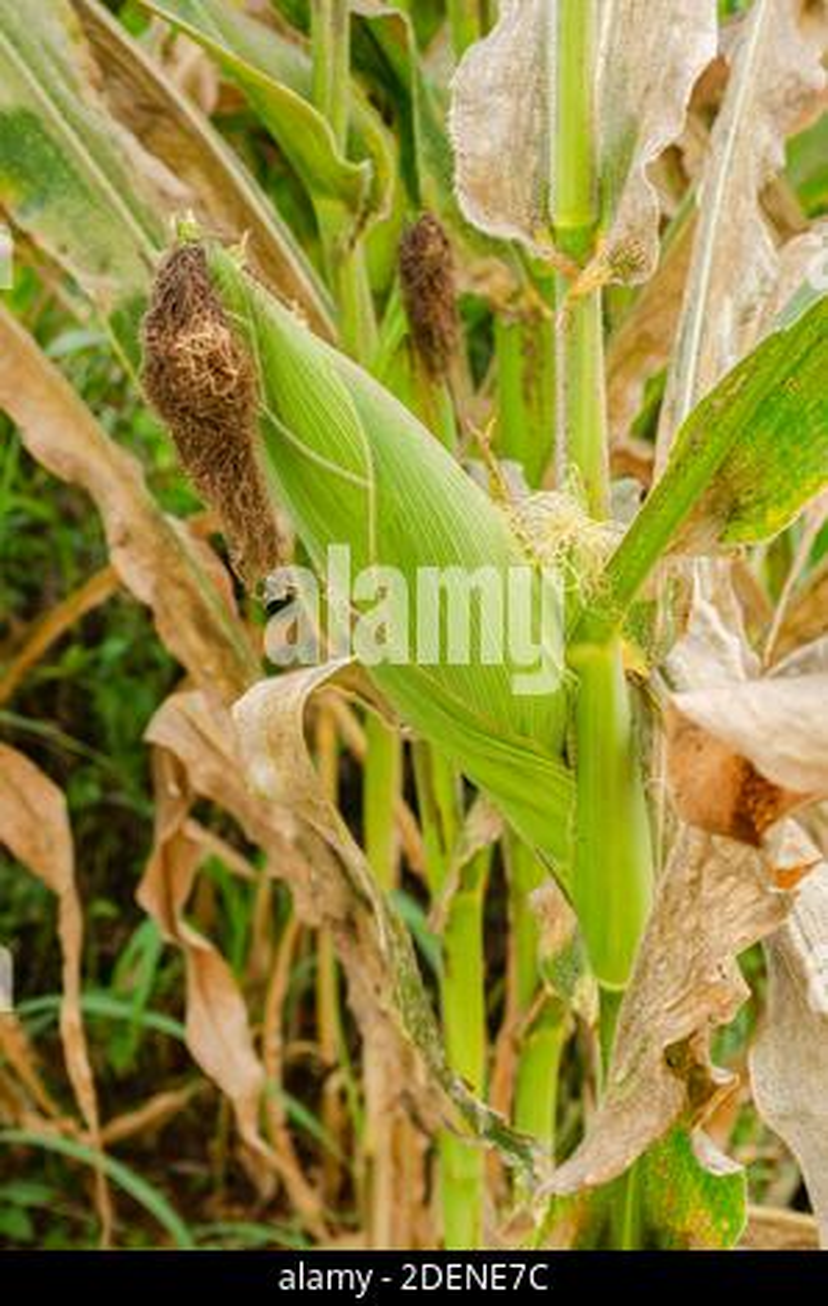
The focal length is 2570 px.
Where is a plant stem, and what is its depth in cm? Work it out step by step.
Position in the image: (454, 985)
Edges: (426, 746), (470, 1246)
Size in the image = √((470 − 426)² + (1246 − 746)²) = 502 px
Actual size ≈ 21.6 cm
Depth = focal length × actual size / size in the image = 2570 × 21.6 / 502 = 110.6 cm
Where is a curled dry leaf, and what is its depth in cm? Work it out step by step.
Position in the image: (201, 960)
Edges: (151, 726), (262, 1154)
Size in the image = √((262 − 151)² + (1154 − 726)²) = 442 px
Actual size ≈ 20.0 cm
Depth = focal length × actual size / size in the image = 2570 × 20.0 / 442 = 116.3 cm
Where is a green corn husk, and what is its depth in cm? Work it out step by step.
Position in the image: (404, 532)
Edges: (220, 248), (565, 871)
Size in the image = √((565 − 220)² + (871 − 248)²) = 712 px
Actual size ≈ 23.2 cm
Depth = focal length × actual size / size in the image = 2570 × 23.2 / 712 = 83.7 cm
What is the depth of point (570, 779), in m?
0.877
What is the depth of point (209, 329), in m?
0.795
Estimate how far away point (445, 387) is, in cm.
102.2
